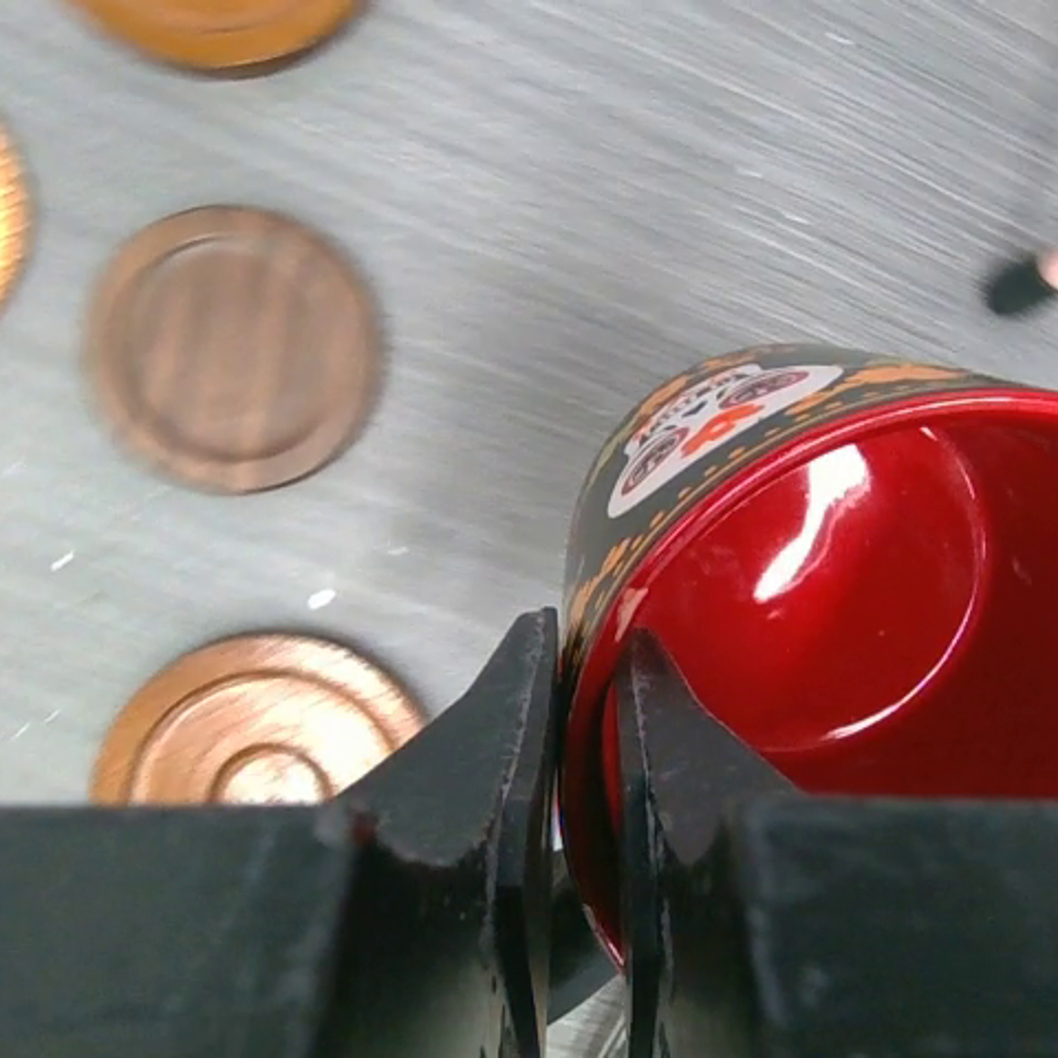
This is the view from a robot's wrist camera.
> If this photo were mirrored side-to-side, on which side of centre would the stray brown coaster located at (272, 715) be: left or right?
right
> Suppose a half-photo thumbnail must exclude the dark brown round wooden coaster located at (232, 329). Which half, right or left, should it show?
right
